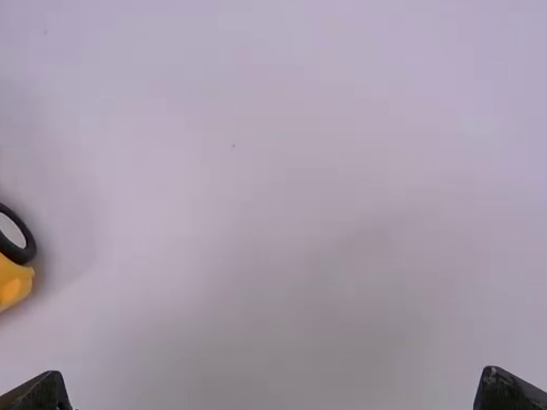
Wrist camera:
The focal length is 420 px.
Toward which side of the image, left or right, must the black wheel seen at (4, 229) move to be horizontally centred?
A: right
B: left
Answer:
A
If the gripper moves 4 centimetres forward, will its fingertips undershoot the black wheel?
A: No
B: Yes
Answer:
B
